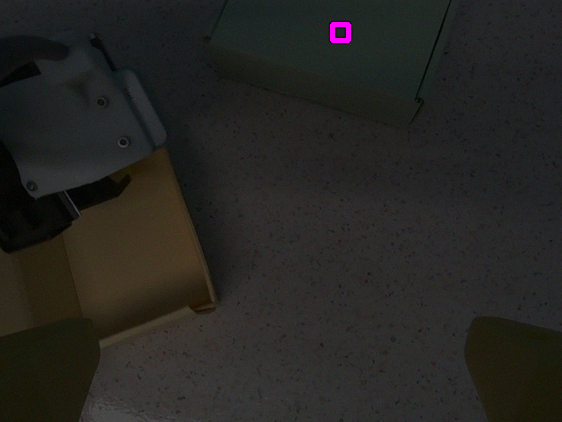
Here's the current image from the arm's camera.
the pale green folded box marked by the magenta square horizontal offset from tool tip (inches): 1.6 right
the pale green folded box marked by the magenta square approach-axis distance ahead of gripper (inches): 7.5
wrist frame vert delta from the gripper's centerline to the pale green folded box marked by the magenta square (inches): 2.5 up
